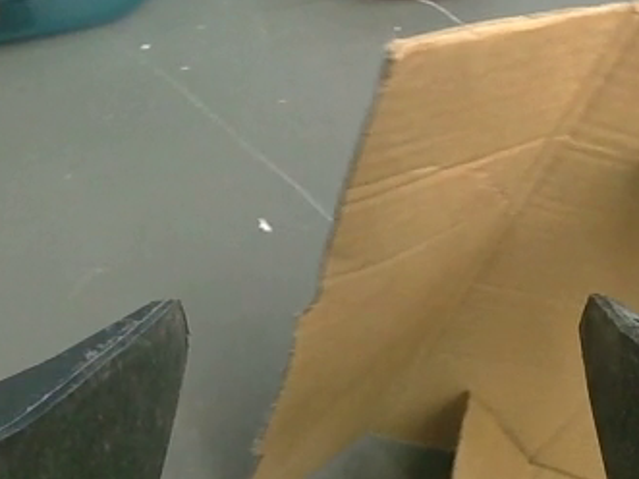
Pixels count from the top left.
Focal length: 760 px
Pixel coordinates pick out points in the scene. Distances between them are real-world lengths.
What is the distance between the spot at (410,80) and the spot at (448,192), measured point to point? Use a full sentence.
The spot at (410,80) and the spot at (448,192) are 39 mm apart.
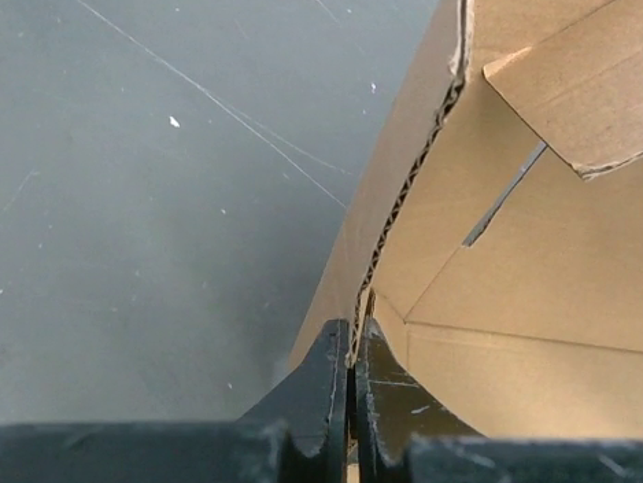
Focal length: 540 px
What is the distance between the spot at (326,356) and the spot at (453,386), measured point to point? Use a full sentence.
The spot at (326,356) and the spot at (453,386) are 151 mm apart.
